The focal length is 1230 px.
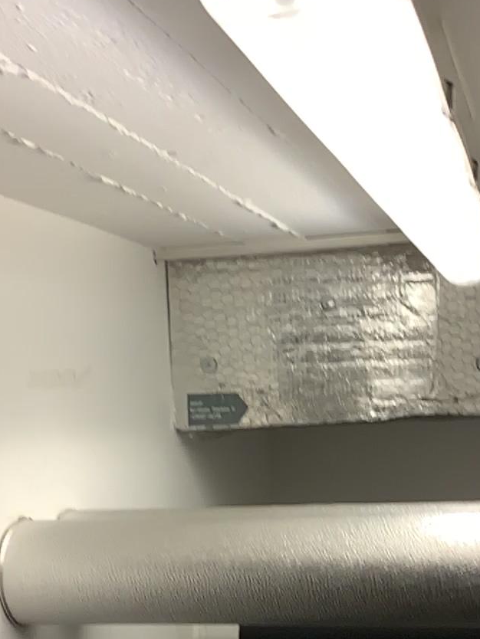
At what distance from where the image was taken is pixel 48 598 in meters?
1.58

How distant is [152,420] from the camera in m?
2.28

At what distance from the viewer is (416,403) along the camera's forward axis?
91.1 inches

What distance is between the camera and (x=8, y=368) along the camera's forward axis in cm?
170

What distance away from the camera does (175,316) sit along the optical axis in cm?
240

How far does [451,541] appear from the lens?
1465 mm

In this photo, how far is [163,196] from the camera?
5.88ft

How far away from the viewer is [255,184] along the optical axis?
1731 millimetres

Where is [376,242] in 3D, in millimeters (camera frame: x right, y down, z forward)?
(241, -135, 2178)

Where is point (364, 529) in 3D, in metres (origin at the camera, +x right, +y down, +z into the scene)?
(0.16, 0.26, 1.52)

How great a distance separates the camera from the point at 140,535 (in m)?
1.59
